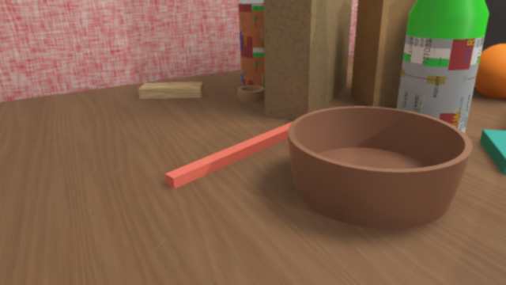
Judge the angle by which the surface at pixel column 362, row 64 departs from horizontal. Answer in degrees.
90°
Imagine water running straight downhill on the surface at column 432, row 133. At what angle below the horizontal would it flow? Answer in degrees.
84°
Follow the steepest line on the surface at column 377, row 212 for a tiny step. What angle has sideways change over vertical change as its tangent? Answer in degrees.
9°
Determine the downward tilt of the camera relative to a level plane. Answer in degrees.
23°
